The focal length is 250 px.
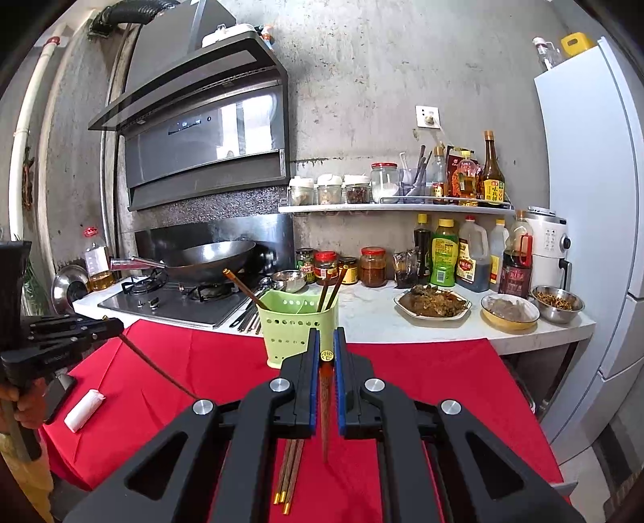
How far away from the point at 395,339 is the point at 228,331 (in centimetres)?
42.1

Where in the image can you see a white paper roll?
[85,408]

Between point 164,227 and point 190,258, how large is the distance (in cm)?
34.5

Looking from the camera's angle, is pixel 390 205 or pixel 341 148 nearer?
pixel 390 205

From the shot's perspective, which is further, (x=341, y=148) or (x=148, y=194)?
(x=148, y=194)

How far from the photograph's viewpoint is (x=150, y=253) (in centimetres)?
110.0

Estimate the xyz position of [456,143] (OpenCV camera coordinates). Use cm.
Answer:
(48.4, -48.8, 72.8)

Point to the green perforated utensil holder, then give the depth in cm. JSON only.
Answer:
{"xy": [296, 328], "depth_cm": 42.6}

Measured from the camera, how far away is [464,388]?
1.172 feet

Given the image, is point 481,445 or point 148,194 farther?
point 148,194

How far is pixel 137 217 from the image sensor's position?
104.6 cm

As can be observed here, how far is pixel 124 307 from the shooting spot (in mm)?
723

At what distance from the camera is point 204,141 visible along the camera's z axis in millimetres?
814

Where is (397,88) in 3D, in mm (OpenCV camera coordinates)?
(269, -692, 697)

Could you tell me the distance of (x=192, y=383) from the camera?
405 mm

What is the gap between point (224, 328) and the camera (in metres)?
0.628

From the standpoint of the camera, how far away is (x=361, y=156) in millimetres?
813

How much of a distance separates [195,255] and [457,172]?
3.370 feet

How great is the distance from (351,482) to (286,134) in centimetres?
95.6
